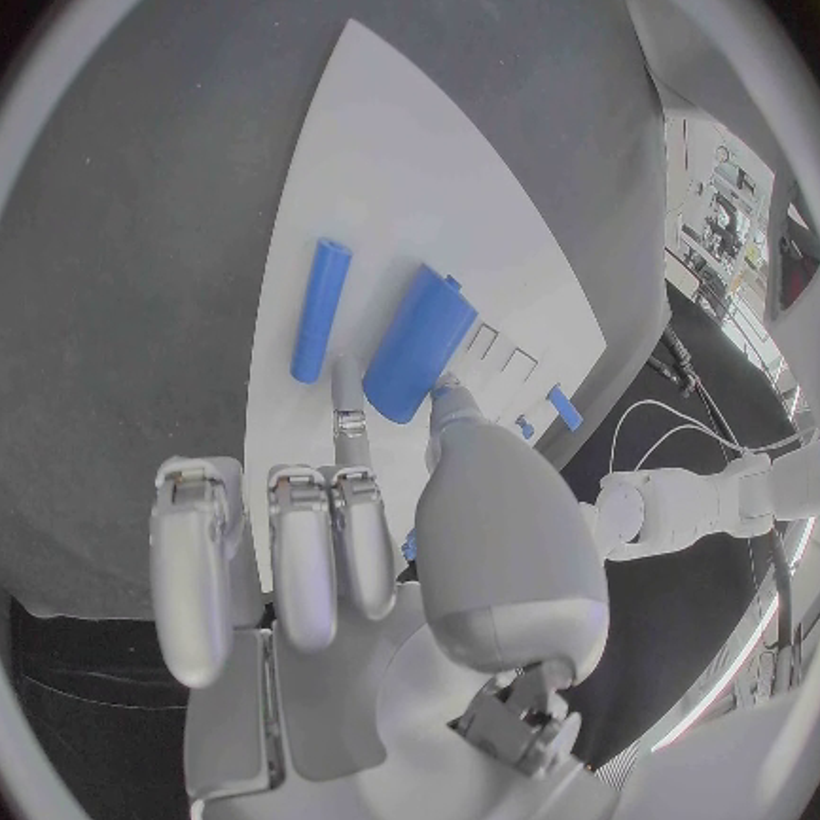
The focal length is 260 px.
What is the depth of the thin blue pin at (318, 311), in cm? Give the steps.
Actual size ≈ 5.1 cm
Edges: (301, 382), (336, 242)
Apparent size = √((336 − 301)² + (382 − 242)²) = 144 px
Distance = focal length × actual size / apparent size = 260 × 5.1 / 144 = 9.2 cm
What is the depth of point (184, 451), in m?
0.116
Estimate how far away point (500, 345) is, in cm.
16.0
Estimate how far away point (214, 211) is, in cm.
6.5
